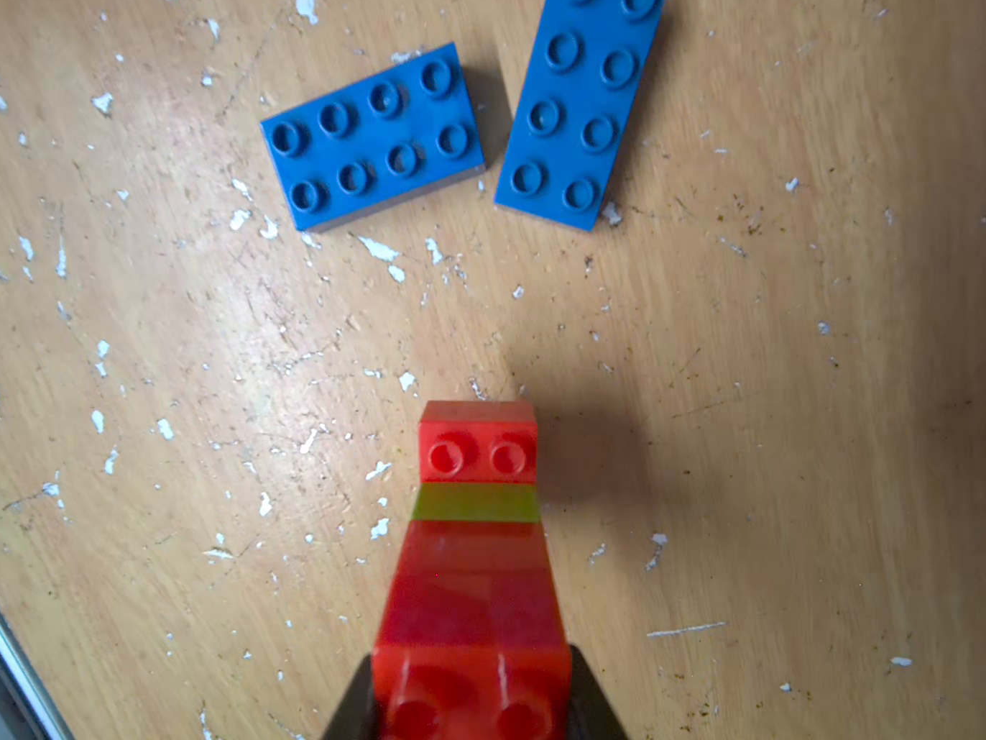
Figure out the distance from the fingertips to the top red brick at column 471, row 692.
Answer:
Roughly 1.0 inches
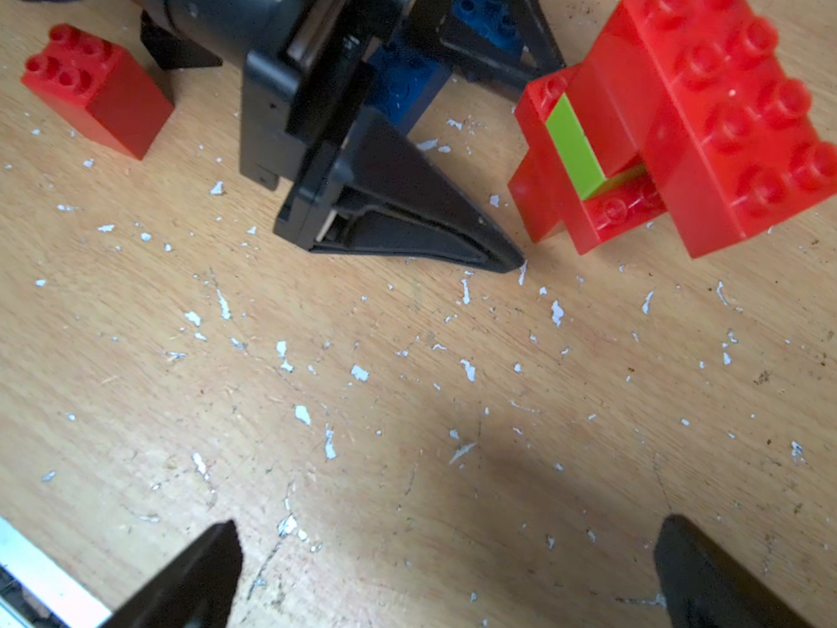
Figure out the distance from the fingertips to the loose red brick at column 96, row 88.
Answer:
Roughly 8.5 inches
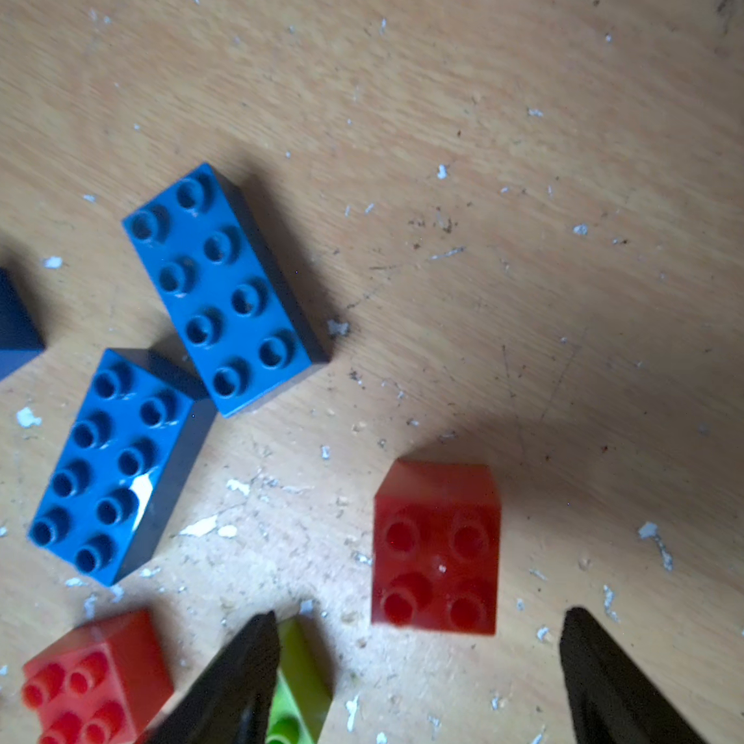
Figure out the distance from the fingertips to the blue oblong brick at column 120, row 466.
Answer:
Roughly 3.8 inches
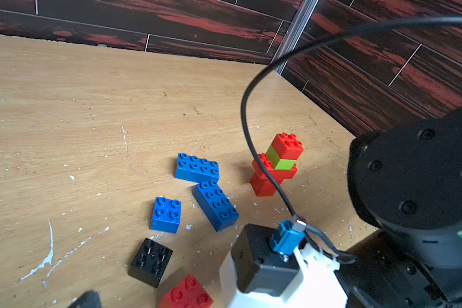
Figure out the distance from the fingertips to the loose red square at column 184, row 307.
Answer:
Roughly 5.1 inches
